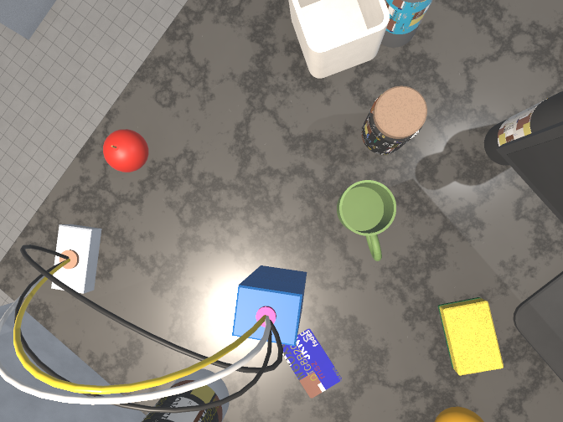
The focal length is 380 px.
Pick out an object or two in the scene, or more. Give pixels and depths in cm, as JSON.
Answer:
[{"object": "jar", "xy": [394, 120], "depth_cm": 42.6}, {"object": "sponge", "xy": [470, 336], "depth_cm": 50.3}, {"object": "mug", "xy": [367, 212], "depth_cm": 54.0}, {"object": "card", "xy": [311, 364], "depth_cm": 54.8}]

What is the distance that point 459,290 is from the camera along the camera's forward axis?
0.531 m

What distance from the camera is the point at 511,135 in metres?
0.454

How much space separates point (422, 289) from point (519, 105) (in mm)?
283

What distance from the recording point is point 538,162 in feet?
1.170

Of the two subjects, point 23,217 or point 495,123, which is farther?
point 23,217

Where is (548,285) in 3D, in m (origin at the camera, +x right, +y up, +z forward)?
(0.353, -0.099, 0.512)

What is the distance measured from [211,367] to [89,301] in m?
0.269

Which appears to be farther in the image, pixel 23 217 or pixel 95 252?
pixel 23 217

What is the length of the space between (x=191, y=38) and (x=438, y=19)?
14.00 inches

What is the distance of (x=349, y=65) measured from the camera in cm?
53.9

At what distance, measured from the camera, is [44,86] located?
63.14 inches

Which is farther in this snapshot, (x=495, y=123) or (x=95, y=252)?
(x=95, y=252)

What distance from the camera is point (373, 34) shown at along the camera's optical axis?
462mm

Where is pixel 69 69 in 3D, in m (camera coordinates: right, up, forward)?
(-0.893, 0.596, 1.594)

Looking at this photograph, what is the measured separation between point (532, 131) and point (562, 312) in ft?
0.854

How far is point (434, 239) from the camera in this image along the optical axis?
0.534m

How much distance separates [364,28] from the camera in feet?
1.783
